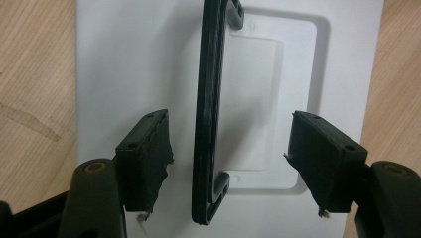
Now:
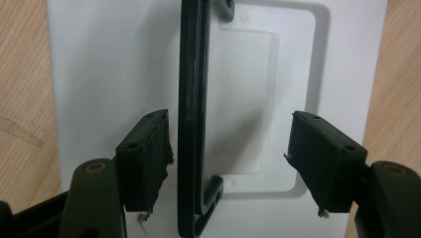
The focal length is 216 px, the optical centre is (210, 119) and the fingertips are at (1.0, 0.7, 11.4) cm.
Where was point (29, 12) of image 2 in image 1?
[55, 16]
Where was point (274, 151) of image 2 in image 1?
[276, 149]
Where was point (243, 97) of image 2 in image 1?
[249, 98]
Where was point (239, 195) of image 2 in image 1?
[244, 191]
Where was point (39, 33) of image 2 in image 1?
[63, 35]
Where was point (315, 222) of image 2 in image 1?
[315, 221]
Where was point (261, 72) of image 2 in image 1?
[266, 76]
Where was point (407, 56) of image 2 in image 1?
[401, 65]
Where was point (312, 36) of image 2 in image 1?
[313, 44]
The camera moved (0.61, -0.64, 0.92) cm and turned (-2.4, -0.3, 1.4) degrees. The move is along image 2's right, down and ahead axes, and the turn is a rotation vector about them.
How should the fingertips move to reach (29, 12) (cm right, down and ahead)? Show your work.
In image 1: (55, 16)
Lens distortion: small
With the camera's turn undone = (55, 16) rotated by (2.4, 0.3, -1.4) degrees = (51, 9)
Parallax in x = 51 - 29 = 22 px
Pixels from centre = 51 - 210 = -159 px
Depth = (focal length × move right - pixels from centre × move ahead) / parallax = (216 × 0.61 - (-159) × 0.92) / 22 = (131.76 - (-146.28)) / 22 = 278.04 / 22 = 12.6 cm
Right of the camera ≈ -10.7 cm
Down from the camera ≈ -6.3 cm
Offset = (right, down, depth) - fingertips = (-10.7, -6.3, 12.6) - (1.0, 0.7, 11.4) = (-11.7, -7.0, 1.2) cm
If I closed now, would that point be between the fingertips? no
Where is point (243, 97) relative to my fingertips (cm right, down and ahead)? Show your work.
In image 1: (249, 98)
Lens distortion: small
With the camera's turn undone = (249, 98) rotated by (2.4, 0.3, -1.4) degrees = (250, 88)
Parallax in y = 88 - 97 = -9 px, too small to triangulate
Estimated depth ≈ 12.7 cm
Right of the camera = (x - centre x) × depth / focal length = (243 - 210) × 12.7 / 216 = 1.9 cm
Down from the camera = (y - centre y) × depth / focal length = (97 - 119) × 12.7 / 216 = -1.3 cm
Offset = (right, down, depth) - fingertips = (1.9, -1.3, 12.7) - (1.0, 0.7, 11.4) = (0.9, -2.0, 1.3) cm
If I closed now, would that point be between the fingertips? no
